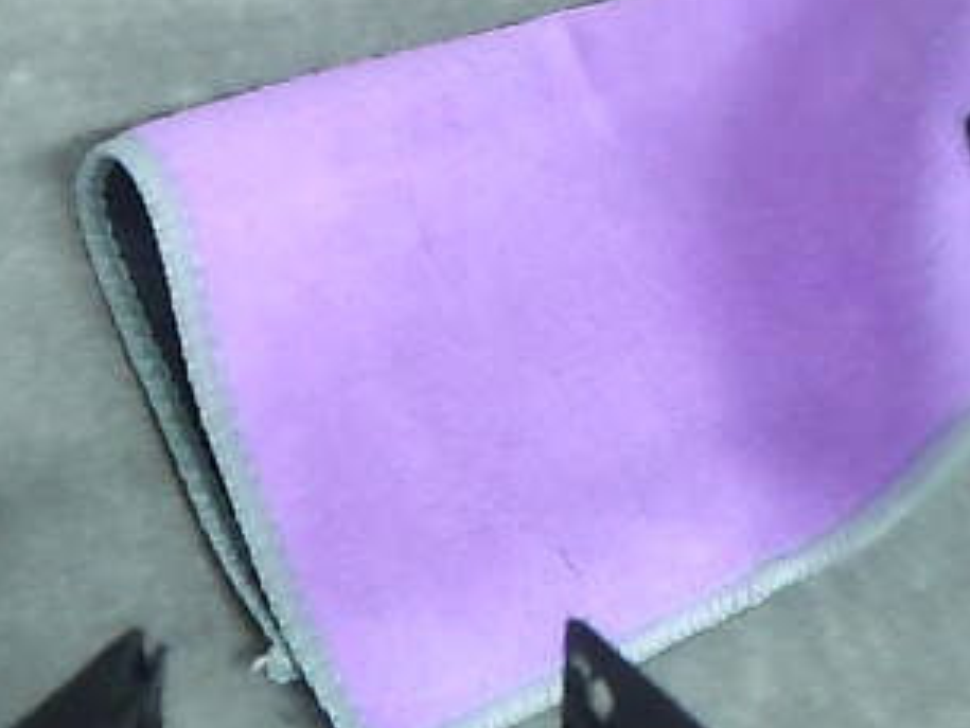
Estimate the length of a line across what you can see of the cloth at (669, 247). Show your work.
Actual span ≈ 13.4 cm
Edge pixels: (564, 11), (814, 571)
Span in pixels = √((814 - 564)² + (571 - 11)²) = 613 px
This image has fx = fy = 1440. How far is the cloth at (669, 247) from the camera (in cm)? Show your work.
Depth = focal length × actual span / span in pixels = 1440 × 13.4 / 613 = 31.5 cm
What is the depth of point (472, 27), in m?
0.331
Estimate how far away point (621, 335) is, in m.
0.300
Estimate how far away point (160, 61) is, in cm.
29.8
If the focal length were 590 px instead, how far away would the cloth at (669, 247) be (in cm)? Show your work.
Depth = focal length × actual span / span in pixels = 590 × 13.4 / 613 = 12.9 cm
